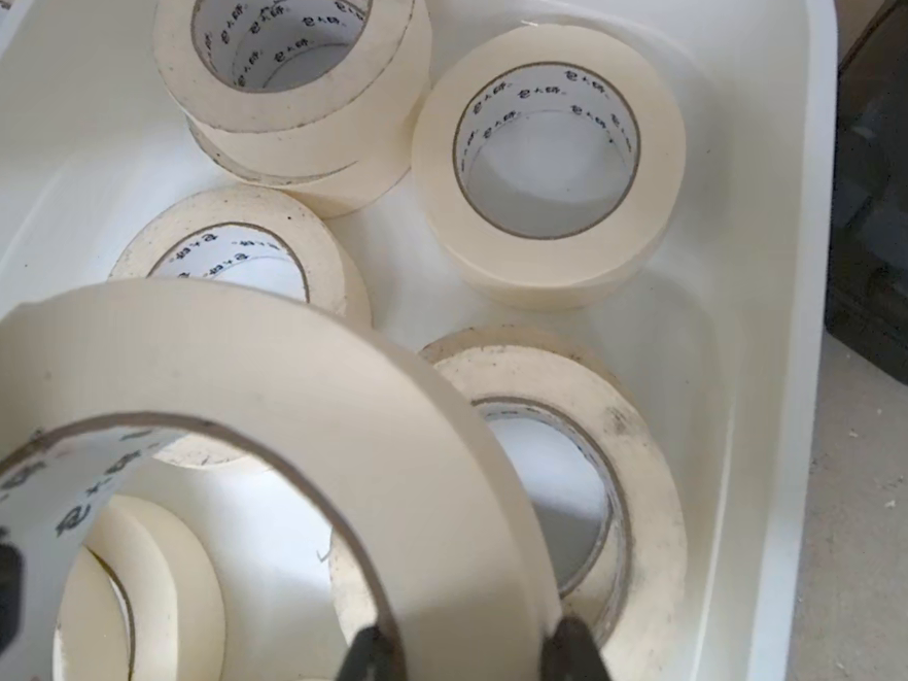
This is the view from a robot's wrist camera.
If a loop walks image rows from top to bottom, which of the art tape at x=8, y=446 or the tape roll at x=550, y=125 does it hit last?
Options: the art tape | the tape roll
the art tape
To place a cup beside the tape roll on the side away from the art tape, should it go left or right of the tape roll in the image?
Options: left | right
right
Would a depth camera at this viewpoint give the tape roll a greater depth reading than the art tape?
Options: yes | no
yes
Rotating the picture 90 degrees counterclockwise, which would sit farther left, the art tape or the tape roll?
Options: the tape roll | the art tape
the tape roll
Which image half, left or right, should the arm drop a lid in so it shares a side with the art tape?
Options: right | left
left
